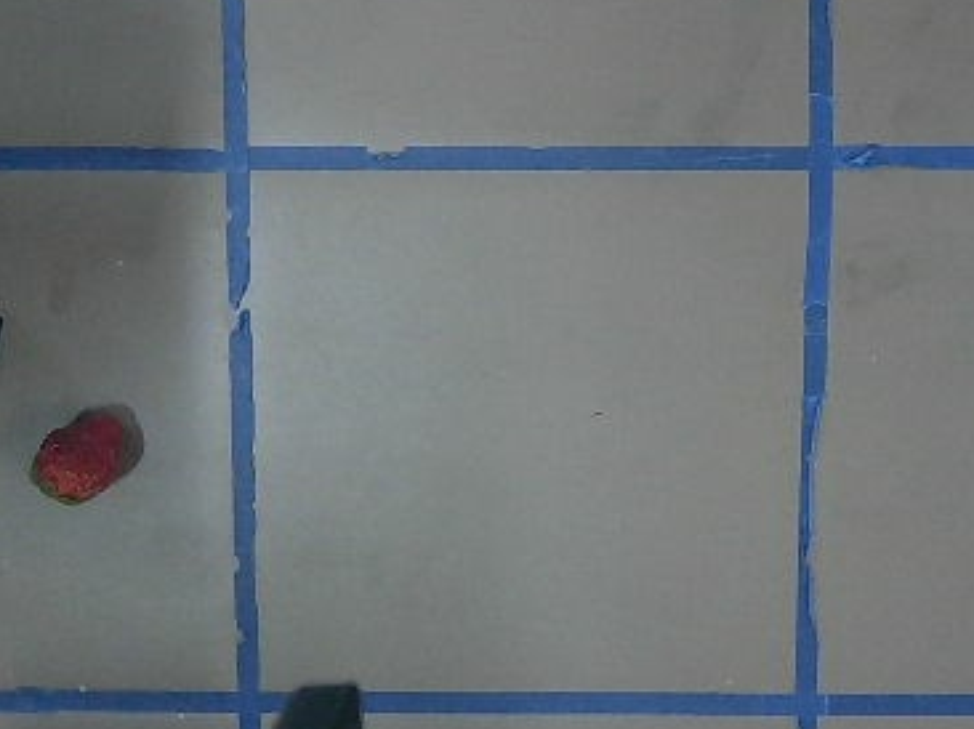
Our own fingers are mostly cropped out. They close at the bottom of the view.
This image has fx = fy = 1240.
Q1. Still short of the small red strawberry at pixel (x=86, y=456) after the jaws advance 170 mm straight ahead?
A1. Yes.

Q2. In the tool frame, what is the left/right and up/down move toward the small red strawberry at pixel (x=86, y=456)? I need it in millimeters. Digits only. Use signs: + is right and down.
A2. (-241, 57)

